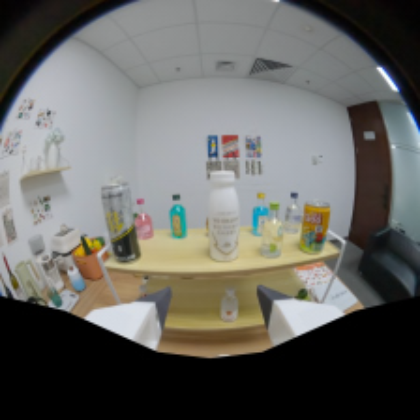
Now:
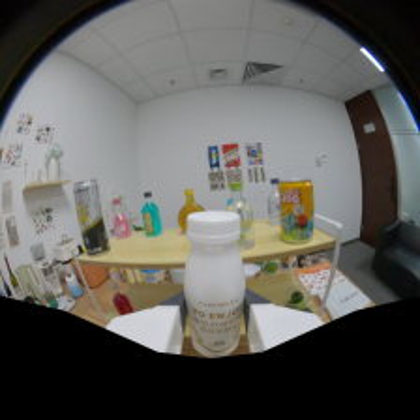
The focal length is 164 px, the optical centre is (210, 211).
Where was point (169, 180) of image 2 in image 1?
[166, 167]
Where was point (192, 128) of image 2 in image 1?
[193, 116]
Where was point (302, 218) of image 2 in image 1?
[320, 235]
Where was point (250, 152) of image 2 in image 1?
[249, 145]
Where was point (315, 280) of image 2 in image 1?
[309, 276]
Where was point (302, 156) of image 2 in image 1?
[300, 154]
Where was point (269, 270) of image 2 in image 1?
hidden
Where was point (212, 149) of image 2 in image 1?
[212, 138]
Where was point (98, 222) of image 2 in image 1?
[131, 229]
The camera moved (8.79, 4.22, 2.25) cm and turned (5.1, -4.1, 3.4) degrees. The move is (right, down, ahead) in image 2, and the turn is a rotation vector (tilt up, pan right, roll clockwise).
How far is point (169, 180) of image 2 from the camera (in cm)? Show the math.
In image 1: (166, 167)
Lens distortion: small
Corrected for the turn = (166, 167) rotated by (-5.1, 4.1, -3.4) degrees = (177, 185)
Parallax in x = 177 - 169 = 8 px, too small to triangulate
Depth ≈ 205.6 cm
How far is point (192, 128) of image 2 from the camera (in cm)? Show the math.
In image 1: (193, 116)
Lens distortion: too large to triangulate
Depth ≈ 192.9 cm
